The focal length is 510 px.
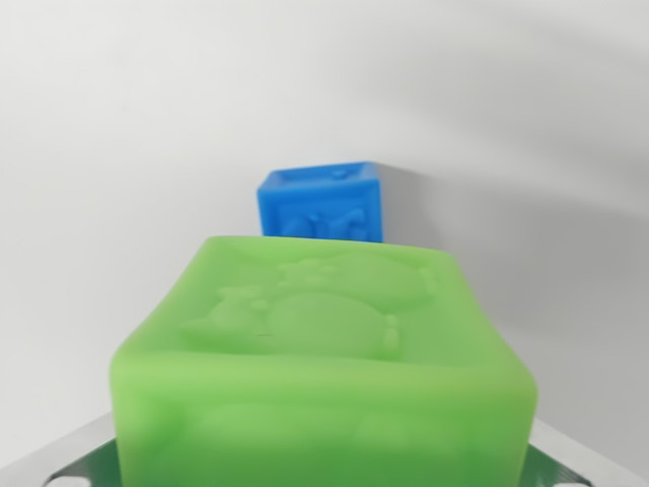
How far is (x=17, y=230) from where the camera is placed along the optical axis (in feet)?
0.91

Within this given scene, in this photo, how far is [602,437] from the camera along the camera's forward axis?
31.0 centimetres

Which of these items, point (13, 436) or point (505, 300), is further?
point (13, 436)

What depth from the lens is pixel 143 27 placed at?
0.813 feet

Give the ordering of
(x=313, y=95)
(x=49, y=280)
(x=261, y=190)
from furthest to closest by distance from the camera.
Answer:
(x=49, y=280), (x=313, y=95), (x=261, y=190)

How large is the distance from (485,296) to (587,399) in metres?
0.09

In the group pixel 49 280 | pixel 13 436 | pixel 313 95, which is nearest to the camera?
pixel 313 95

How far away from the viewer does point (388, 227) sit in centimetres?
27.3

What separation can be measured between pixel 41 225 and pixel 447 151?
0.22 metres

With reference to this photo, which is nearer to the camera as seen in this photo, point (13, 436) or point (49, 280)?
point (49, 280)

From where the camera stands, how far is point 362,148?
262 millimetres

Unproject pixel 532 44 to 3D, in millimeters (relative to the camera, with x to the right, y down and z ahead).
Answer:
(96, -96, 248)

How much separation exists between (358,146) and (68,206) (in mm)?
156

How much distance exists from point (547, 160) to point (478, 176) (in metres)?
0.04

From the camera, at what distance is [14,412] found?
1.008ft

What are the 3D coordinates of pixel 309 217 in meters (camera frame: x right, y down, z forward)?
(-0.010, -0.012, 0.221)

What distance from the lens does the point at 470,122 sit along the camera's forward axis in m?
0.26

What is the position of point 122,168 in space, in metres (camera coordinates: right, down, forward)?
(-0.109, -0.039, 0.267)

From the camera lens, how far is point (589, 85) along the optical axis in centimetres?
25.3

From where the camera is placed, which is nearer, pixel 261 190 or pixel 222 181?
pixel 261 190

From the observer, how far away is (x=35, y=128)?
26.2 centimetres

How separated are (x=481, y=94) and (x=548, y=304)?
121mm

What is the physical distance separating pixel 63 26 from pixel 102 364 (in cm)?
18.1
